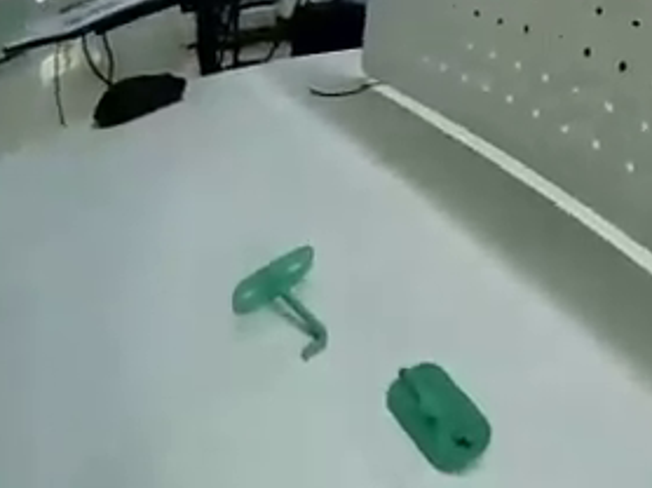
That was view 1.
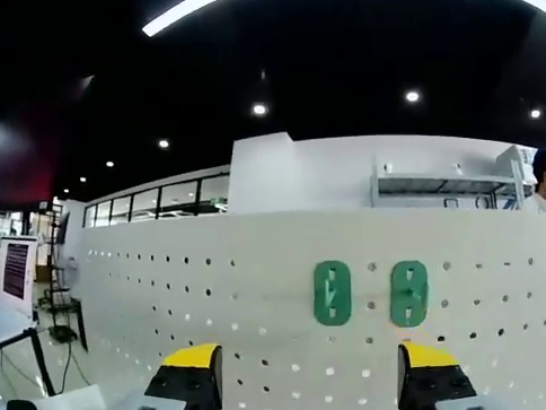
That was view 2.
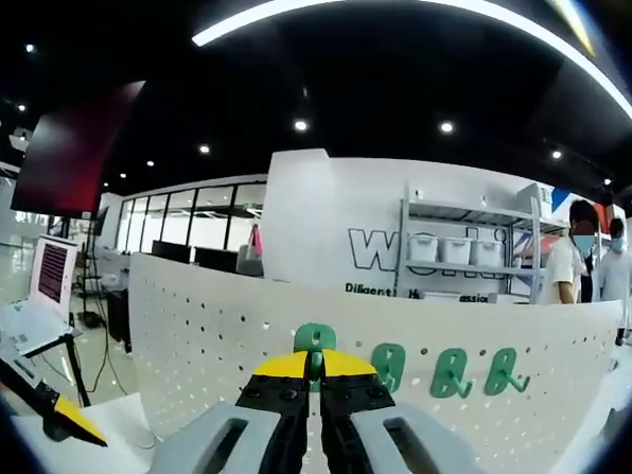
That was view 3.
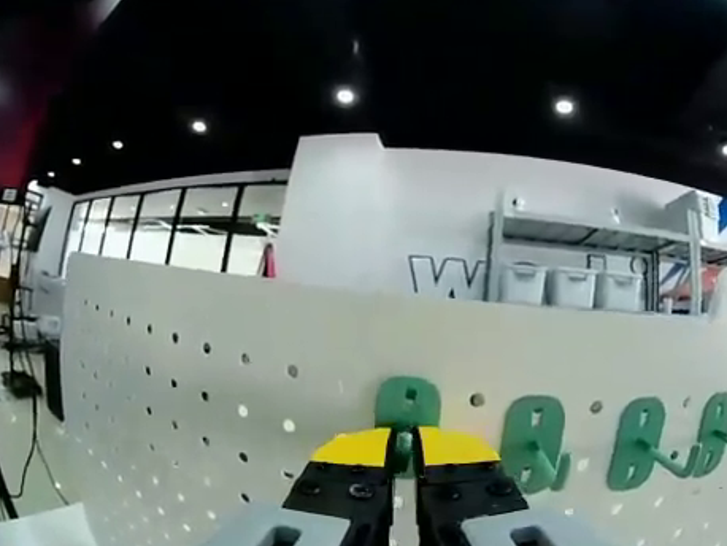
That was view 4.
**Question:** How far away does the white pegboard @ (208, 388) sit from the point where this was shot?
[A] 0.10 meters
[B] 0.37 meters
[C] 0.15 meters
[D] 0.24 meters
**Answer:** [C] 0.15 meters

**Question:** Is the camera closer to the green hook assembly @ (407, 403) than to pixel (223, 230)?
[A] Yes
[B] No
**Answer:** [A] Yes

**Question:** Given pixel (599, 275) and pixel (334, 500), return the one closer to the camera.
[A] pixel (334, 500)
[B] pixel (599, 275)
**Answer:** [A] pixel (334, 500)

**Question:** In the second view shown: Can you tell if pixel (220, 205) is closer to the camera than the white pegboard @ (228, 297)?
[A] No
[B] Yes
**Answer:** [A] No

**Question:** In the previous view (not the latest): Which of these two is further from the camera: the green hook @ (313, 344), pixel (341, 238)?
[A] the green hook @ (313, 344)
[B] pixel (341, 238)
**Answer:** [B] pixel (341, 238)

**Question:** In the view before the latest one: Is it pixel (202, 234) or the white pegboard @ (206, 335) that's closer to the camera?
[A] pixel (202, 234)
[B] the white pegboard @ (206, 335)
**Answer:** [B] the white pegboard @ (206, 335)

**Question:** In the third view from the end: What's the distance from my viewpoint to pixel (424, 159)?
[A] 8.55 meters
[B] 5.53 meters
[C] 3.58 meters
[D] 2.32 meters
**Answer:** [D] 2.32 meters

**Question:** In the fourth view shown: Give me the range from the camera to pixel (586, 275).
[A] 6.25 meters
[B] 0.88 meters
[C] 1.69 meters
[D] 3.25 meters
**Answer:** [C] 1.69 meters

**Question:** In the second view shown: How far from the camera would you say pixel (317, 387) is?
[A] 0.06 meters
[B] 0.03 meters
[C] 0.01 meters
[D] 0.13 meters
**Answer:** [D] 0.13 meters

